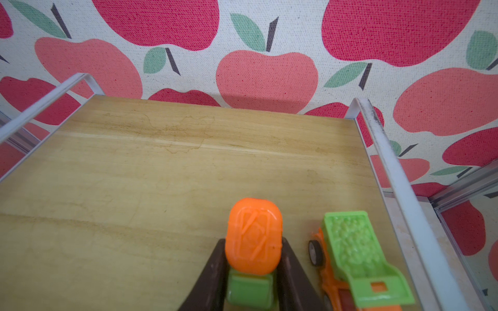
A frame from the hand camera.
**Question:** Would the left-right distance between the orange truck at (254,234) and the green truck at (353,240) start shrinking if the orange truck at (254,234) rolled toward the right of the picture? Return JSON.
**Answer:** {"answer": "yes"}

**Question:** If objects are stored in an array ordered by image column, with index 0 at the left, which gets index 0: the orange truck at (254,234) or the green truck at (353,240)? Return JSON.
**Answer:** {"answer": "the orange truck"}

